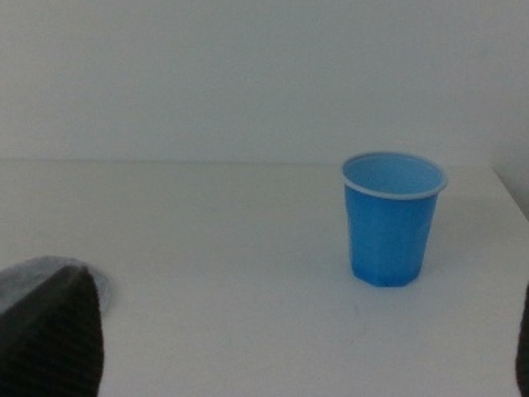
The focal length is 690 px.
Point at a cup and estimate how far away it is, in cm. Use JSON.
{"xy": [395, 180], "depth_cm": 49.3}
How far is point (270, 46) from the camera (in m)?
0.623
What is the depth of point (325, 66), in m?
0.630
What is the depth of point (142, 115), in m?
0.648
